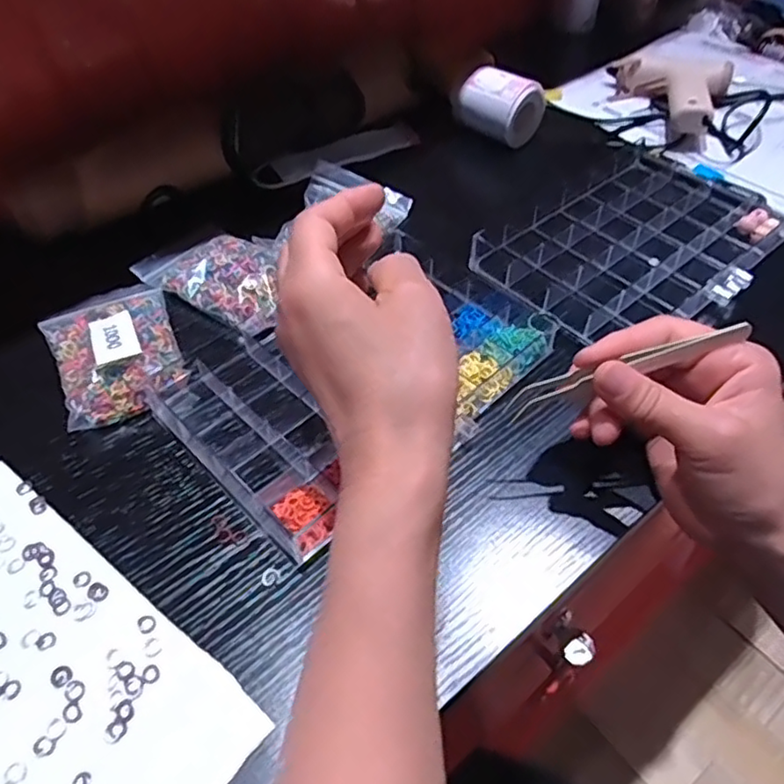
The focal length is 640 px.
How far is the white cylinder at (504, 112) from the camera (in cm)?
56.6
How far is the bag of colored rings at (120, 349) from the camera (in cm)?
39.7
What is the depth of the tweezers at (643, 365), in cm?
31.1
